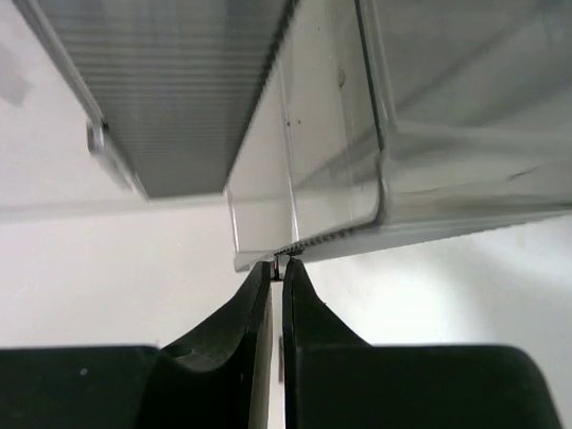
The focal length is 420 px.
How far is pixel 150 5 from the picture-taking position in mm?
75

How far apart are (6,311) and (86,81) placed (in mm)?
547

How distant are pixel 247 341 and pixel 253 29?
0.063 meters

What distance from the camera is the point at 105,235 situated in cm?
53.2

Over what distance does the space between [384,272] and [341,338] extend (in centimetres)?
22.9

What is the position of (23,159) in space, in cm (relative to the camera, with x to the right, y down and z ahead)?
(-29.7, -6.2, 48.0)

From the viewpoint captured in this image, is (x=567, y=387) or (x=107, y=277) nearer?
(x=567, y=387)

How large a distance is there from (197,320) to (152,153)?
19.01 inches

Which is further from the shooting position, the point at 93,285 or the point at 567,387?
the point at 93,285

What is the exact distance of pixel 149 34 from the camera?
84 mm

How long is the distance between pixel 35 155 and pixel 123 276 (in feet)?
0.596

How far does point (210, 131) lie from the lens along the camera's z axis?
148mm

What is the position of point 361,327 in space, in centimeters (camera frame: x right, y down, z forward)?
(6.3, 9.4, 34.8)

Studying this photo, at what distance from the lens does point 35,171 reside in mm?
487

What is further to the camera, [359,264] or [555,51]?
[359,264]

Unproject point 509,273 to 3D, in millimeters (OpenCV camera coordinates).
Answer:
(97, 26, 178)

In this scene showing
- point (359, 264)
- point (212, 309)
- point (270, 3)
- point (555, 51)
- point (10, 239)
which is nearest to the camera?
point (270, 3)

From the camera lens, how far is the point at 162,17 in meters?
0.079

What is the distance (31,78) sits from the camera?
1.493 feet

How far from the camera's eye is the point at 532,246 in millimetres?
165

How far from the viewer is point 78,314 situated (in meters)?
0.558

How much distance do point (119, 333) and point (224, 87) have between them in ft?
1.819

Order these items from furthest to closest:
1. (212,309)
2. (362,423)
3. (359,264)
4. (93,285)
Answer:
(212,309) > (93,285) > (359,264) > (362,423)
